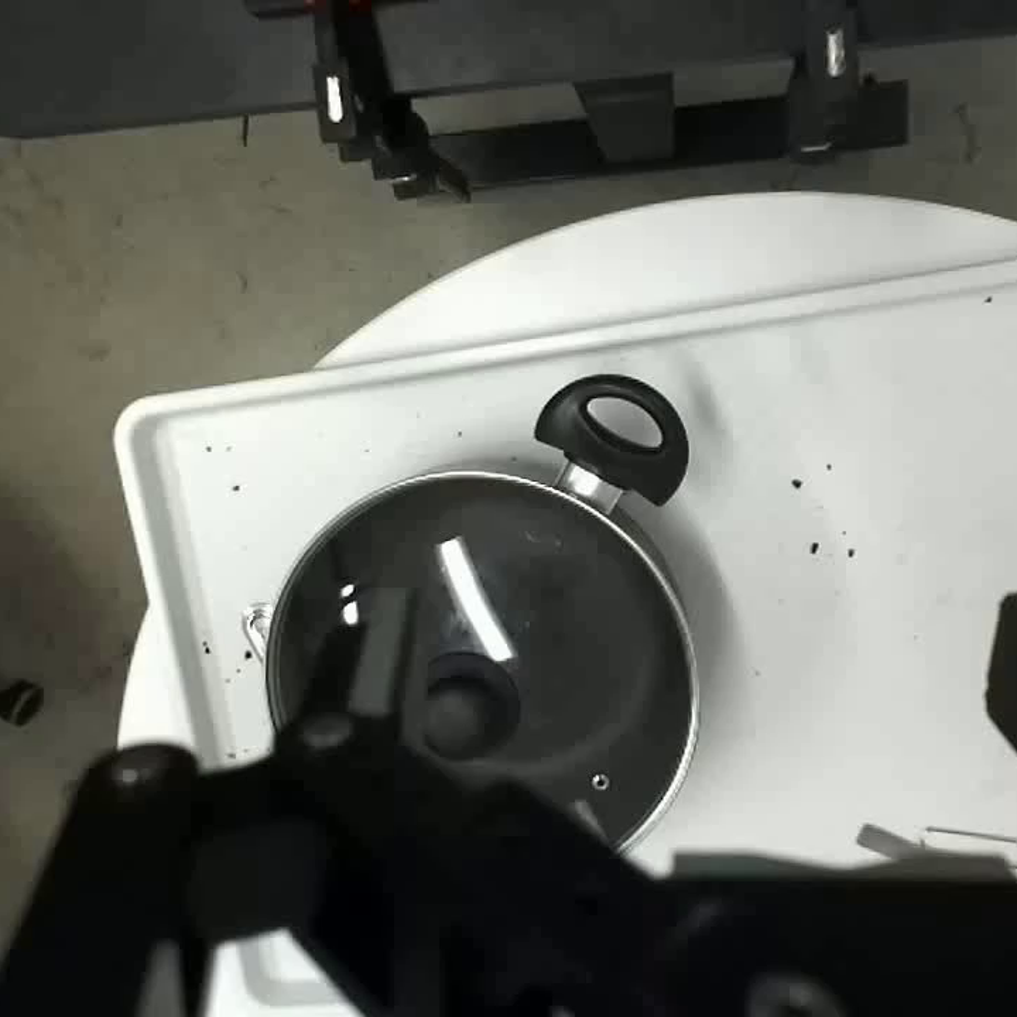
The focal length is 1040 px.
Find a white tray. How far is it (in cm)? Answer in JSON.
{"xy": [993, 404], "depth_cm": 60.7}
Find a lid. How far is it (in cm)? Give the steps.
Position in the image: (547, 704)
Opposite edges: (298, 564), (694, 704)
Size in pixels = sqrt((694 - 298)^2 + (704 - 564)^2) = 420 px
True size: about 25.1 cm
Distance = focal length * true size / size in pixels = 1040 * 25.1 / 420 = 62.2 cm
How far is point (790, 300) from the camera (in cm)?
59.8
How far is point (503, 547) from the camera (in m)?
0.648
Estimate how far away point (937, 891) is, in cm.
9.6
